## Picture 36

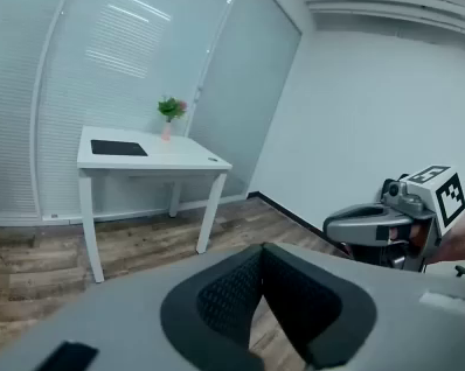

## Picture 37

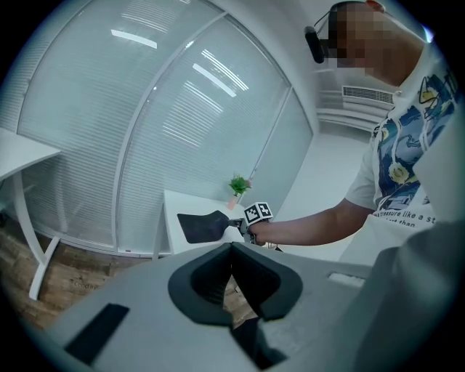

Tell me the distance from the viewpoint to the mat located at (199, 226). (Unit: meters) About 0.52 meters
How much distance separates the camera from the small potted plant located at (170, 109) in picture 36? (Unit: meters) About 1.11 meters
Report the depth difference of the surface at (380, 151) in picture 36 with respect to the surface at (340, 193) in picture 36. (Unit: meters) About -0.33 meters
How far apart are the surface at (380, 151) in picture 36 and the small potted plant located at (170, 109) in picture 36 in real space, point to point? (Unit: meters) About 2.04 meters
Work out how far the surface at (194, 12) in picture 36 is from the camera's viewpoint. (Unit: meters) About 0.97 meters
